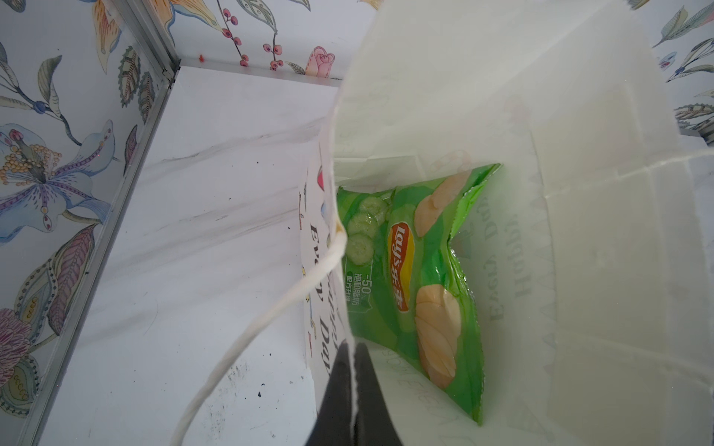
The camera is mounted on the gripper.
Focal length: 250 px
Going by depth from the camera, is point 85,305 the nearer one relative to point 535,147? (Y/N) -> N
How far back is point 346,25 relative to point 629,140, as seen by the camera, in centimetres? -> approx. 29.8 cm
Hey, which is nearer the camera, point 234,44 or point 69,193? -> point 69,193
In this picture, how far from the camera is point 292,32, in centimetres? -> approx. 43.1 cm
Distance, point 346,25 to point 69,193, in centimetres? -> approx. 45.8 cm
